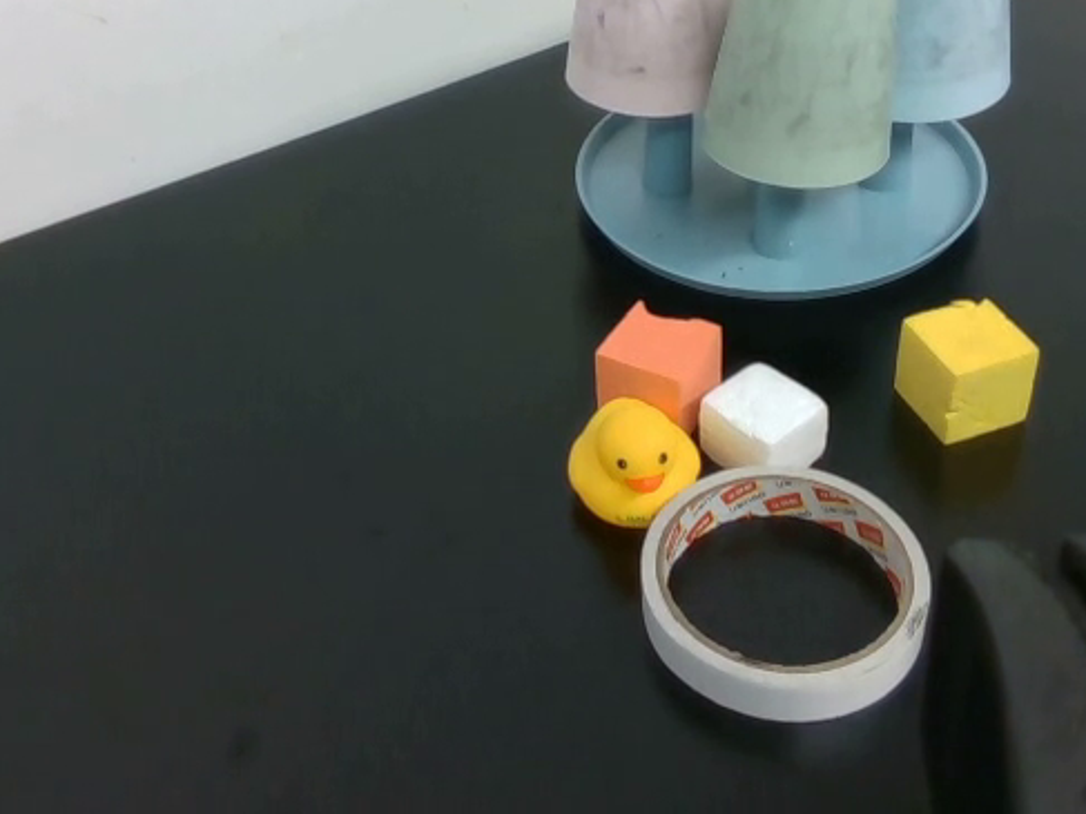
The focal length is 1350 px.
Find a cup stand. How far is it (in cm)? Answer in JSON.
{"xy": [779, 262], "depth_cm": 61.0}
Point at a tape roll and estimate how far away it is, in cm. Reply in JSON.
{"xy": [783, 594], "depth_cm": 45.9}
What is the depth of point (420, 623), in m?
0.458
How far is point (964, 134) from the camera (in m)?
0.670
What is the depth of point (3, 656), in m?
0.457
